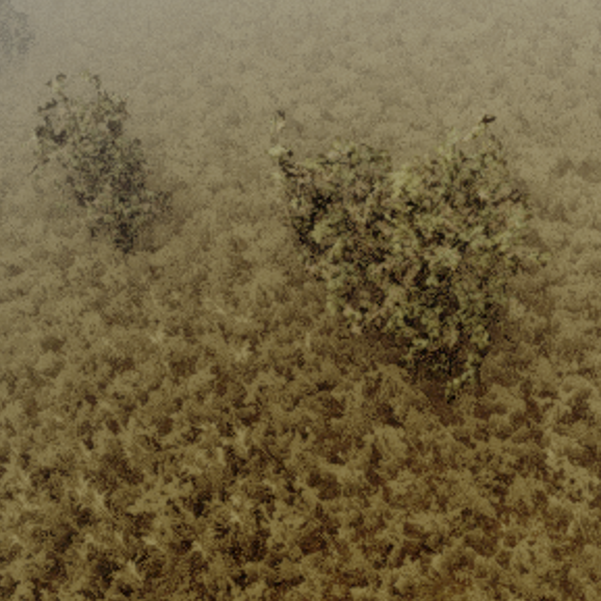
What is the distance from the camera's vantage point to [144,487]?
9606mm

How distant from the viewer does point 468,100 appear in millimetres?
14053

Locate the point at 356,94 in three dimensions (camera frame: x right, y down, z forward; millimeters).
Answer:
(1251, -4689, 14787)

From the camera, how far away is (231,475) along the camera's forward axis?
29.7 ft

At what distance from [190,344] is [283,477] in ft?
9.90

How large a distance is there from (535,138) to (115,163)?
794 centimetres

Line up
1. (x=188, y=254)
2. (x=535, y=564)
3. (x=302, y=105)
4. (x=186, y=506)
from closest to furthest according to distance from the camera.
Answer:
(x=535, y=564) → (x=186, y=506) → (x=188, y=254) → (x=302, y=105)

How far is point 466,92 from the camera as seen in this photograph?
1361 cm

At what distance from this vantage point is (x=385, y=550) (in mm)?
8327

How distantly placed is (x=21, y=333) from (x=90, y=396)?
2.55 metres

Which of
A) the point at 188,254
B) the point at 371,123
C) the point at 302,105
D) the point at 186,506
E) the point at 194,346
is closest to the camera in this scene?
the point at 186,506

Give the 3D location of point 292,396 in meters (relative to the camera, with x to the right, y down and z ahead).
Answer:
(-0.14, 1.38, 9.97)

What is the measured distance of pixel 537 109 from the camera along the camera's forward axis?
12475 millimetres

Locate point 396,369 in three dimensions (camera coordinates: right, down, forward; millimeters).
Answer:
(1290, 909, 9257)

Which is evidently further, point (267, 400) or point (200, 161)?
point (200, 161)

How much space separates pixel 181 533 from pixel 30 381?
452 centimetres

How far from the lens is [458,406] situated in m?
9.34

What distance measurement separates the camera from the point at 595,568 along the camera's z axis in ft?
24.7

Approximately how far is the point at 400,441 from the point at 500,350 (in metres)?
2.09

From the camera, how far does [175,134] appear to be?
52.6 feet

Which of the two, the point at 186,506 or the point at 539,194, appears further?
the point at 539,194

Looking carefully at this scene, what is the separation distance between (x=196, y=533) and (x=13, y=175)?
12209mm

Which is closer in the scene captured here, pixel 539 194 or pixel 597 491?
pixel 597 491
